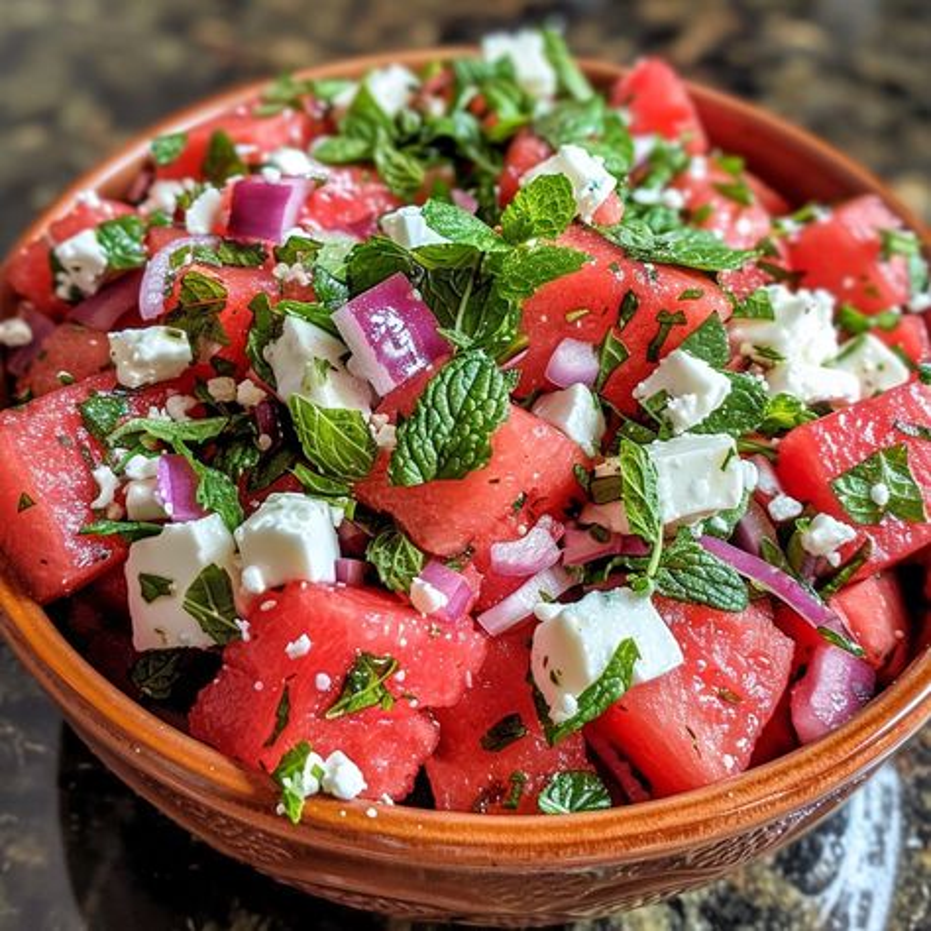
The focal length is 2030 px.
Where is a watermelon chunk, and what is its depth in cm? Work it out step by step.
Position in the image: (325, 678)
Opposite edges: (199, 698), (478, 666)
Size in the image = sqrt((478 - 199)^2 + (698 - 666)^2) = 281 px
Physical size ≈ 4.4 cm
Depth = focal length * physical size / size in the image = 2030 * 4.4 / 281 = 31.8 cm
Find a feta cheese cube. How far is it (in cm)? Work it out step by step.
Position in the image: (596, 645)
Opposite edges: (531, 668), (662, 619)
Size in the image = sqrt((662 - 531)^2 + (668 - 619)^2) = 140 px
Physical size ≈ 2.2 cm
Depth = focal length * physical size / size in the image = 2030 * 2.2 / 140 = 31.9 cm
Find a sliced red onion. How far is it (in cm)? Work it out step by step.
Position in the image: (389, 334)
Opposite edges: (374, 287), (405, 380)
Size in the image = sqrt((405 - 374)^2 + (380 - 287)^2) = 98 px
Physical size ≈ 1.6 cm
Depth = focal length * physical size / size in the image = 2030 * 1.6 / 98 = 33.1 cm
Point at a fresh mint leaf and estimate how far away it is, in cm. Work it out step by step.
Position in the image: (452, 423)
Opposite edges: (405, 486), (493, 364)
Size in the image = sqrt((493 - 405)^2 + (486 - 364)^2) = 150 px
Physical size ≈ 2.4 cm
Depth = focal length * physical size / size in the image = 2030 * 2.4 / 150 = 32.5 cm
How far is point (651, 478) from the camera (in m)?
0.330
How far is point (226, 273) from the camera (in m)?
0.356
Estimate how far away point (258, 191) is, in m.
0.374
